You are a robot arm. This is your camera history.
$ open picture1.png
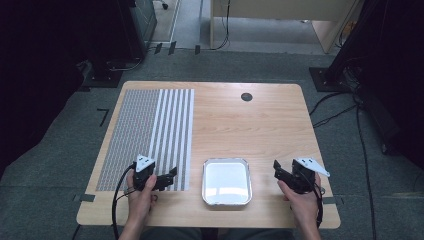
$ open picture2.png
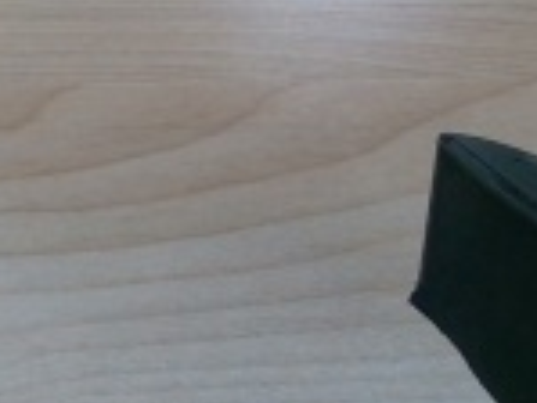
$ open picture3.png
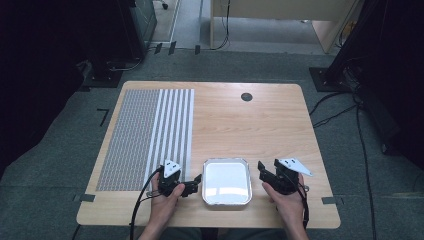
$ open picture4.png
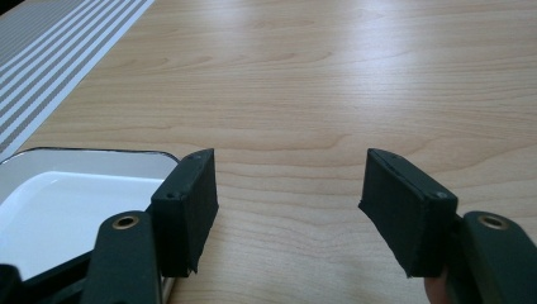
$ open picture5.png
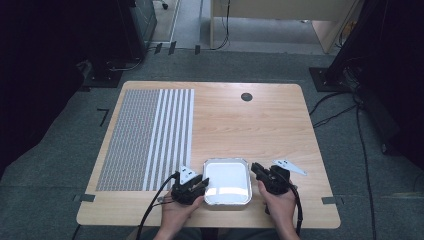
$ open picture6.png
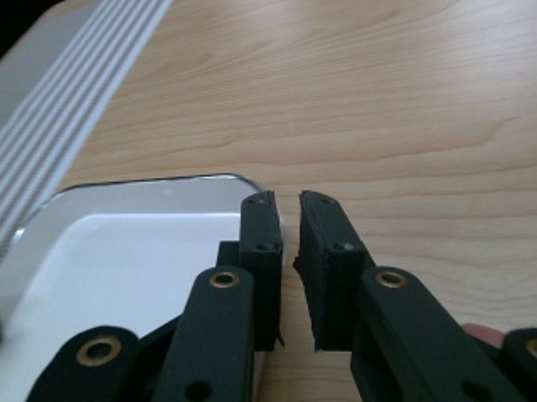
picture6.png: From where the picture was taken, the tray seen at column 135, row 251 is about 0.180 m away.
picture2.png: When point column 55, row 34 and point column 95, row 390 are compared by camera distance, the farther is point column 55, row 34.
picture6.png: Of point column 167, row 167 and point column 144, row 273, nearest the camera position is point column 144, row 273.
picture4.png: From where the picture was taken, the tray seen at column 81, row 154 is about 0.178 m away.
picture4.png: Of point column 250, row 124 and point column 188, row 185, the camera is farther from point column 250, row 124.
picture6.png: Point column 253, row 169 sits 0.192 m from the camera.
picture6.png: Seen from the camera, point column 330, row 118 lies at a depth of 0.192 m.
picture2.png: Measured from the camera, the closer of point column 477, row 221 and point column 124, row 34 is point column 477, row 221.
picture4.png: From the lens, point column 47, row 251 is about 0.161 m away.
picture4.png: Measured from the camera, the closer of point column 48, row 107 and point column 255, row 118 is point column 255, row 118.
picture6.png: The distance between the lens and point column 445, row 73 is 0.179 m.
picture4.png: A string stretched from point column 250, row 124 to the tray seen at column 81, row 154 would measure 0.114 m.
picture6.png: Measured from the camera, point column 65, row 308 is 0.176 m away.
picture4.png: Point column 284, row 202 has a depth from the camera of 0.161 m.
